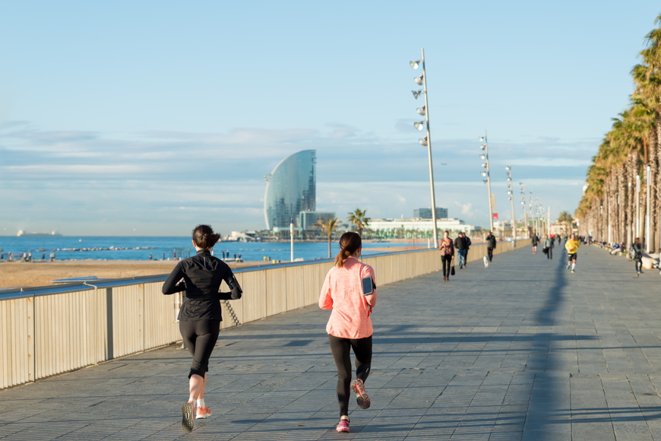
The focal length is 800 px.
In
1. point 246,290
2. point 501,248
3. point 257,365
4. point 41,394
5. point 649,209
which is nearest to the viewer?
point 41,394

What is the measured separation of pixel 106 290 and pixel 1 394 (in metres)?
2.20

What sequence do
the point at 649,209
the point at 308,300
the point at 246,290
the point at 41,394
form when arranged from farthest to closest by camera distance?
the point at 649,209 → the point at 308,300 → the point at 246,290 → the point at 41,394

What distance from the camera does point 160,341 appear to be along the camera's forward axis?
10.6 meters

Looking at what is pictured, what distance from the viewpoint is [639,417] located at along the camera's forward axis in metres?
6.40

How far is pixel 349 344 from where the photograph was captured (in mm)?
6054

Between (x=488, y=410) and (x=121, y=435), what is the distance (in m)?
2.94

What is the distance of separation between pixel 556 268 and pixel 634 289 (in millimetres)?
12941

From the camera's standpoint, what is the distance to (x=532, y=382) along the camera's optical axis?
798 centimetres

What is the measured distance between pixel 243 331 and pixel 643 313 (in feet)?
25.5

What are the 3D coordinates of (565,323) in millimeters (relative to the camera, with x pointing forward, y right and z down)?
(13391, 3922, 1717)

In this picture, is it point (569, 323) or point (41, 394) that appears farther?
point (569, 323)

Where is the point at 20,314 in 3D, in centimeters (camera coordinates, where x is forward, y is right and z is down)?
(789, -303, 92)

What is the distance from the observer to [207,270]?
6064 millimetres

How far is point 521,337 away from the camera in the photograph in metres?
11.5

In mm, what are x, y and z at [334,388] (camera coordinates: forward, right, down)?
(7628, 40, 1596)

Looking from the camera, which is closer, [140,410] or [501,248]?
[140,410]

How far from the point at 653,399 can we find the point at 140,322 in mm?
6069

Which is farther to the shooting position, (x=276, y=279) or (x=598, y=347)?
(x=276, y=279)

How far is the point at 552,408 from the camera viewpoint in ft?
22.1

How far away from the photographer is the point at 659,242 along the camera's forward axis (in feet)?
151

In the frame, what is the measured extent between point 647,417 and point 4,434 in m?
4.92

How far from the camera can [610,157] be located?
77872 millimetres
